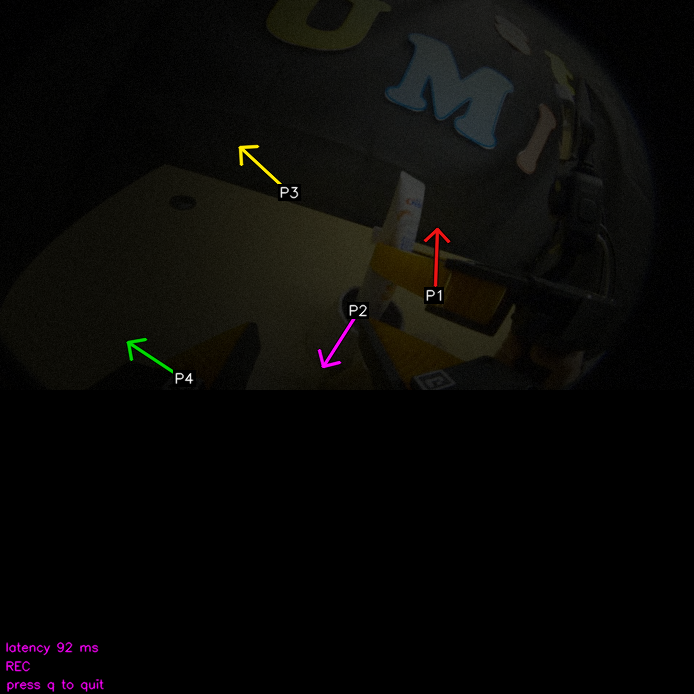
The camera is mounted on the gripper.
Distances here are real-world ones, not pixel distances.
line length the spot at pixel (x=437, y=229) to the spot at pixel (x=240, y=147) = 69 centimetres
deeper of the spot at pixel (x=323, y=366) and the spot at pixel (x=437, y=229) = The spot at pixel (x=437, y=229)
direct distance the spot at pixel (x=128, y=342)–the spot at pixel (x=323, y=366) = 24 centimetres
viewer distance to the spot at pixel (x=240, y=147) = 58 centimetres
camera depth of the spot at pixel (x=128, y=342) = 11 centimetres
